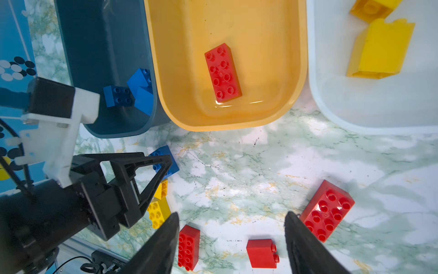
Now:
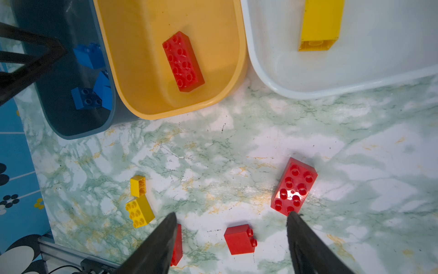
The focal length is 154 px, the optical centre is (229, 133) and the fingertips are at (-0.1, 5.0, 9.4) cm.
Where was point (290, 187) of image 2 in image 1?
[324, 211]
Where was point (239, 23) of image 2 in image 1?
[302, 47]
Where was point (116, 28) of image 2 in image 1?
[162, 35]
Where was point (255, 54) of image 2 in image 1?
[316, 83]
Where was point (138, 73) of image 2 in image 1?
[177, 80]
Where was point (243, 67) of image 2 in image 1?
[299, 94]
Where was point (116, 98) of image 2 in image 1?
[157, 105]
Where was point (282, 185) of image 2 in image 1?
[315, 207]
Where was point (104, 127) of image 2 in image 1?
[140, 131]
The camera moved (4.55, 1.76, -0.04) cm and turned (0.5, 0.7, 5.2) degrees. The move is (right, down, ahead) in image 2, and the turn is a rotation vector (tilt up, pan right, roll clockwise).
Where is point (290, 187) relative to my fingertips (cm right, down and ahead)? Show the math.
Same point in image 1: (324, 211)
Lens distortion: small
Without the rotation = (324, 211) rotated by (-0.5, -0.7, -5.2) degrees = (329, 203)
Disparity in x = 329 - 290 = 39 px
Pixels from centre = 329 - 229 = 100 px
Depth = (focal length * move right - pixels from centre * move ahead) / disparity = (154 * 4.55 - 100 * (-0.04)) / 39 = (700.7 - (-4)) / 39 = 704.7 / 39 = 18.1 cm
Right of the camera ≈ 7.1 cm
Down from the camera ≈ 5.9 cm
From the fingertips = (right, down, depth) - fingertips = (7.1, 5.9, 18.1) - (-0.1, 5.0, 9.4) = (7.2, 0.9, 8.7) cm
If I closed now, would that point be between the fingertips? no
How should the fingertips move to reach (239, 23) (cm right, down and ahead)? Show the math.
Same point in image 1: (302, 47)
Lens distortion: small
Without the rotation = (302, 47) rotated by (-0.5, -0.7, -5.2) degrees = (291, 43)
Disparity in x = 291 - 239 = 52 px
Pixels from centre = 291 - 229 = 62 px
Depth = (focal length * move right - pixels from centre * move ahead) / disparity = (154 * 4.55 - 62 * (-0.04)) / 52 = (700.7 - (-2.48)) / 52 = 703.18 / 52 = 13.5 cm
Right of the camera ≈ 0.8 cm
Down from the camera ≈ -9.1 cm
From the fingertips = (right, down, depth) - fingertips = (0.8, -9.1, 13.5) - (-0.1, 5.0, 9.4) = (0.9, -14.1, 4.1) cm
If I closed now, would that point be between the fingertips? no
